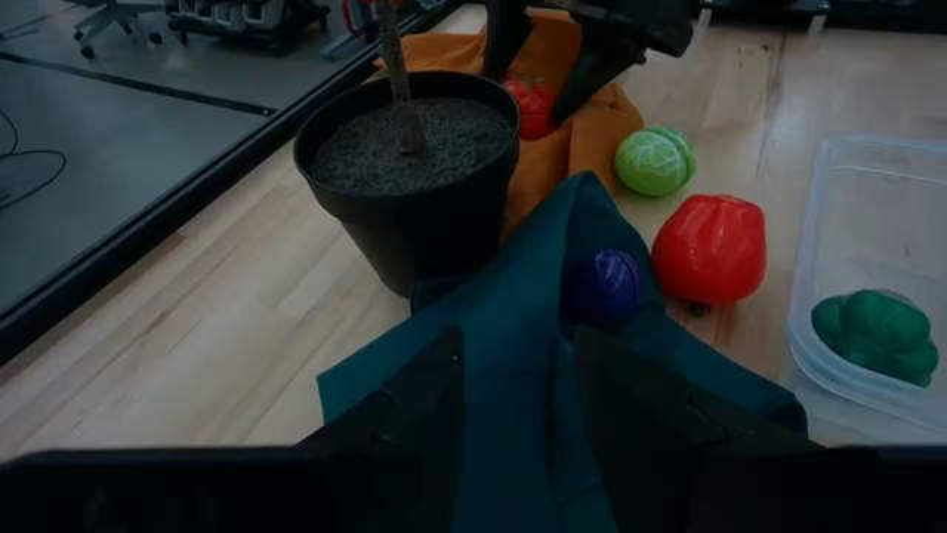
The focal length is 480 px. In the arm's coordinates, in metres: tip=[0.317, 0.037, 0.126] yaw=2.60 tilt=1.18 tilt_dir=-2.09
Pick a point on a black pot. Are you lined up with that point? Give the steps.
Black pot: at (416, 165)
Spot straight below the gripper: below the picture
Gap right in the picture ≈ -0.044 m
Gap up in the picture ≈ 0.157 m
Picture right, in the arm's axes = (cos(yaw), sin(yaw)) = (cos(2.60), sin(2.60)) = (-0.857, 0.516)
Picture up, in the arm's axes = (-sin(yaw), cos(yaw)) = (-0.516, -0.857)
Move = gap right · picture right + gap up · picture up = -0.044 · (-0.857, 0.516) + 0.157 · (-0.516, -0.857) = (-0.043, -0.157) m
Goal = tip + move = (0.317, 0.037) + (-0.043, -0.157) = (0.274, -0.120) m
Distance to move = √((-0.043)² + (-0.157)²) = 0.163 m
Lined up (within 0.02 m)? 0.163 ≥ 0.02, so no
